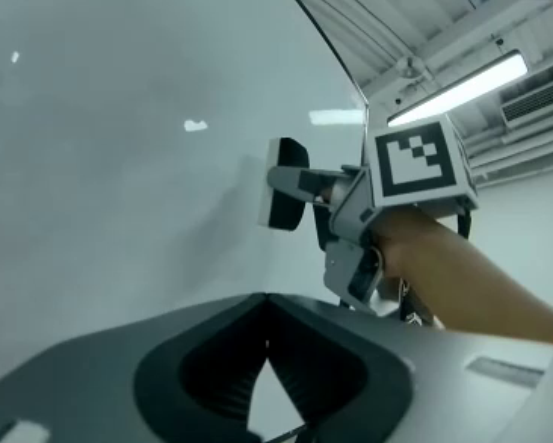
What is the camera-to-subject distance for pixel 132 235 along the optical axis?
7.41 inches

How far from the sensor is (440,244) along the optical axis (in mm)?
157

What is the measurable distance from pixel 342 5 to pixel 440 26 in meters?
0.676

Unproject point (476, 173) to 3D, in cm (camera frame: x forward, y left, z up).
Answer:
(175.4, -192.3, 39.6)

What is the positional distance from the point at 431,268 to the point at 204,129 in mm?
254

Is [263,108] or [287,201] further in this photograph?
[263,108]

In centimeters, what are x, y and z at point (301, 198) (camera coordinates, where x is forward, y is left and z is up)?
(21.4, -2.4, 2.1)

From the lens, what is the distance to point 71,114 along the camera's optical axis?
13.6 centimetres

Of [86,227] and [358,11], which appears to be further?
[358,11]

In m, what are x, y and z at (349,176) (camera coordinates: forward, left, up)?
(0.186, -0.063, 0.038)

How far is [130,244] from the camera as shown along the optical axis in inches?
7.39

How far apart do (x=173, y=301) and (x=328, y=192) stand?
0.188 metres

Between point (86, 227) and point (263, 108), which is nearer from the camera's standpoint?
point (86, 227)

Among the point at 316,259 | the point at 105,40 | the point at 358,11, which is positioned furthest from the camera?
the point at 358,11

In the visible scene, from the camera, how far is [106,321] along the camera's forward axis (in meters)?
0.174

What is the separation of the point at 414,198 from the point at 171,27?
0.295 m

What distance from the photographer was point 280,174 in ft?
0.769

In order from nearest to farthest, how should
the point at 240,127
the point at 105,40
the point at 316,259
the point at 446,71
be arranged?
the point at 105,40, the point at 240,127, the point at 316,259, the point at 446,71

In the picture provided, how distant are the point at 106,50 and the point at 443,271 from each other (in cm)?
34.4

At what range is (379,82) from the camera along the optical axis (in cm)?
147.2

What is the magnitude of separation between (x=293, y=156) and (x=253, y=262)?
0.475ft

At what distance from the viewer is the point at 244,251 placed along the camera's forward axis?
286mm

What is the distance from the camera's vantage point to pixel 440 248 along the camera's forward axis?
156 millimetres
